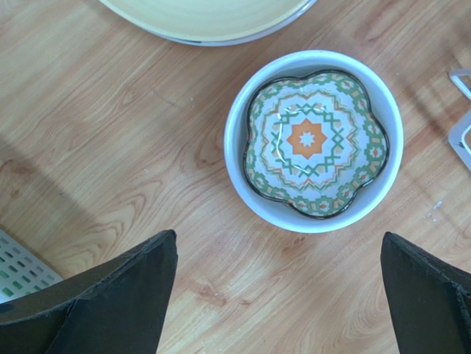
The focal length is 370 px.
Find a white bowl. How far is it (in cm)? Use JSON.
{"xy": [300, 63], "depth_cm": 23.2}
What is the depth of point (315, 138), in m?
0.28
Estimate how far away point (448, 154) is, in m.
0.31
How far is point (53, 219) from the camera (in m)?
0.29
